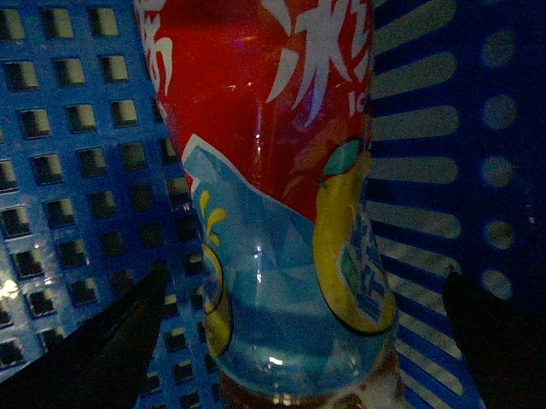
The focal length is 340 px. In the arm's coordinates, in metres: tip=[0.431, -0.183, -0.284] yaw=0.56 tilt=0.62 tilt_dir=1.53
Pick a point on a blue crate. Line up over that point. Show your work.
Blue crate: pixel (455, 202)
Where the gripper would land: (299, 284)
Gap right in the image ≈ 0.042 m
Gap up in the image ≈ 0.026 m
Image right, in the arm's axes = (cos(yaw), sin(yaw)) = (cos(0.56), sin(0.56)) = (0.847, 0.531)
Image up, in the arm's axes = (-sin(yaw), cos(yaw)) = (-0.531, 0.847)
Move = gap right × image right + gap up × image up = 0.042 × (0.847, 0.531) + 0.026 × (-0.531, 0.847) = (0.022, 0.044) m
Target = tip + move = (0.431, -0.183) + (0.022, 0.044) = (0.453, -0.139) m
Distance to move = √(0.022² + 0.044²) = 0.049 m
Lined up before moving (within 0.02 m)? 0.049 ≥ 0.02, so no
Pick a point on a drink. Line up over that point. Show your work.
Drink: pixel (262, 81)
Where the gripper would land: (299, 284)
Gap right in the image ≈ -0.020 m
Gap up in the image ≈ 0.050 m
Image right, in the arm's axes = (cos(yaw), sin(yaw)) = (cos(0.56), sin(0.56)) = (0.847, 0.531)
Image up, in the arm's axes = (-sin(yaw), cos(yaw)) = (-0.531, 0.847)
Move = gap right × image right + gap up × image up = -0.020 × (0.847, 0.531) + 0.050 × (-0.531, 0.847) = (-0.043, 0.032) m
Target = tip + move = (0.431, -0.183) + (-0.043, 0.032) = (0.388, -0.151) m
Distance to move = √((-0.043)² + 0.032²) = 0.054 m
Lined up before moving (within 0.02 m)? 0.054 ≥ 0.02, so no
